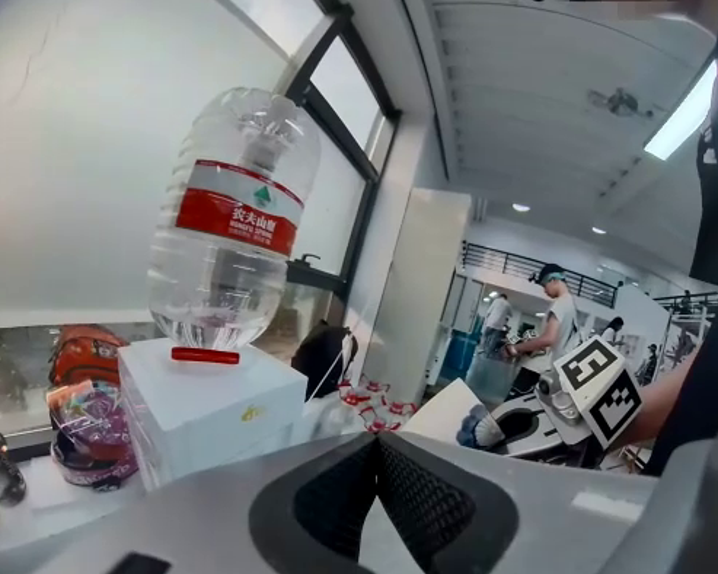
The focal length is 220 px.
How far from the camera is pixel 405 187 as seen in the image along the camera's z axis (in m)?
1.53

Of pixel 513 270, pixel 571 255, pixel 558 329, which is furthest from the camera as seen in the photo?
pixel 513 270

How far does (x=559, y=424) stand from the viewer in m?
0.14

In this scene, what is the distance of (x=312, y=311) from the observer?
1.54 meters

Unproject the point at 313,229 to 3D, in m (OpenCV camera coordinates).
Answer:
(-0.256, -0.329, 1.244)

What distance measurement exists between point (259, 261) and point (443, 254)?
126.4 cm

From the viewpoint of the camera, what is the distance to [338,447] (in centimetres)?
7.6

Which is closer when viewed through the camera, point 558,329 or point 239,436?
point 239,436

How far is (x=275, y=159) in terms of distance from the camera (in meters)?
0.31

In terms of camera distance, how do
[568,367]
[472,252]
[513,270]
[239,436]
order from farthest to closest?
[472,252] > [513,270] > [239,436] > [568,367]

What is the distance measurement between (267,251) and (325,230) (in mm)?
1034

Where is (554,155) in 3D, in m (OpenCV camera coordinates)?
(1.890, -1.404, 1.593)

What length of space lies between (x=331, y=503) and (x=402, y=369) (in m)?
1.44

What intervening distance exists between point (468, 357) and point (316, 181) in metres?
3.05

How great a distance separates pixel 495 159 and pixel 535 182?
0.59 meters

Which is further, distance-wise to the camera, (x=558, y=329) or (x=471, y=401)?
(x=558, y=329)

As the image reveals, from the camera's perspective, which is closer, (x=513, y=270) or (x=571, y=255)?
(x=571, y=255)

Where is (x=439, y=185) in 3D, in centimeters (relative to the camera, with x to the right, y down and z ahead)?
(85.2, -112.8, 224.7)

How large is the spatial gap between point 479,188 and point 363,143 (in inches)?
69.46

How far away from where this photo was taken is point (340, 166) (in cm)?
128.5

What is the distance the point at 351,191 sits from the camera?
57.16 inches

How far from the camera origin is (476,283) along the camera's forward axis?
5.063ft

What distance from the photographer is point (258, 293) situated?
0.34m
